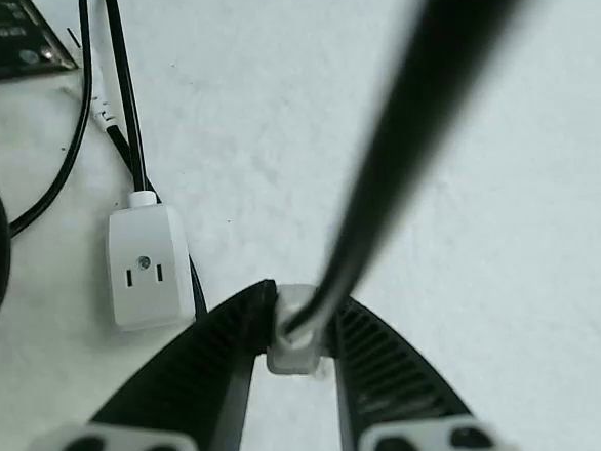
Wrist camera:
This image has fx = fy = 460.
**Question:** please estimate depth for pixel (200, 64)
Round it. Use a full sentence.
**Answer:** In this image, the depth of pixel (200, 64) is roughly 24 cm.

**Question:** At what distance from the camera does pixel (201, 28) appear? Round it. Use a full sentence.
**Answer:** From the lens, pixel (201, 28) is about 25 cm away.

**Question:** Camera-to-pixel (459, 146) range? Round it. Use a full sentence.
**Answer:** Judging by eye, pixel (459, 146) is 25 cm from the camera.

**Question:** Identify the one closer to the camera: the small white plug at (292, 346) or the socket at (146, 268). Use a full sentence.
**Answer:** Looking at the small white plug at (292, 346) and the socket at (146, 268), the camera sits closer to the small white plug.

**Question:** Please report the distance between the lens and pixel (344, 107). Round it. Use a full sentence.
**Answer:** The range from the camera to pixel (344, 107) is 24 cm.

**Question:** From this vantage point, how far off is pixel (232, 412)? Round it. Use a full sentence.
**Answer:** The depth at pixel (232, 412) is 9 cm.

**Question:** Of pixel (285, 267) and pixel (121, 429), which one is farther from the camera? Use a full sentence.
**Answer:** From the camera's viewpoint, the farther of pixel (121, 429) and pixel (285, 267) is pixel (285, 267).

